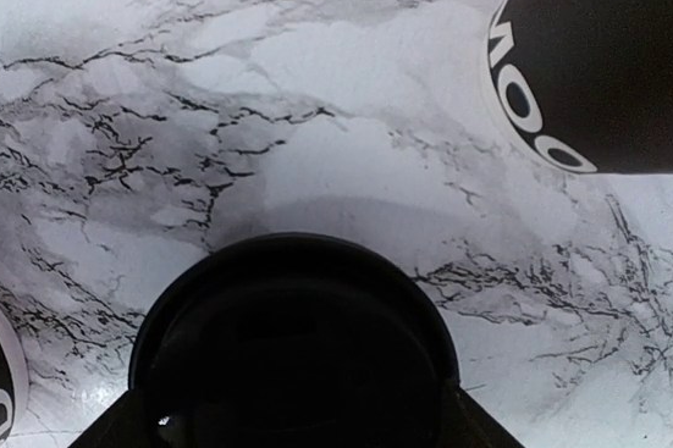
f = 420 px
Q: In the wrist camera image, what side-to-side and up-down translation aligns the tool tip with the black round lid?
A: Right by 0.000 metres / up by 0.017 metres
